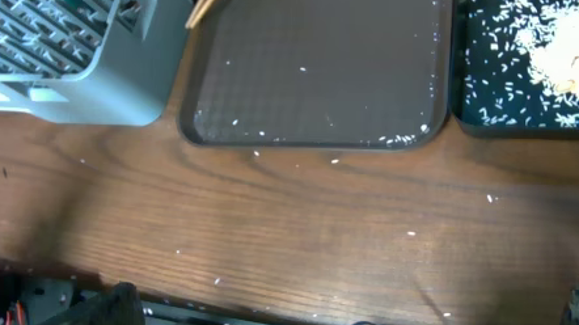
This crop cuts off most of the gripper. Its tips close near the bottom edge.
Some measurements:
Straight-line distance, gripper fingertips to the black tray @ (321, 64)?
The fingertips are 39.5 centimetres from the black tray @ (321, 64).
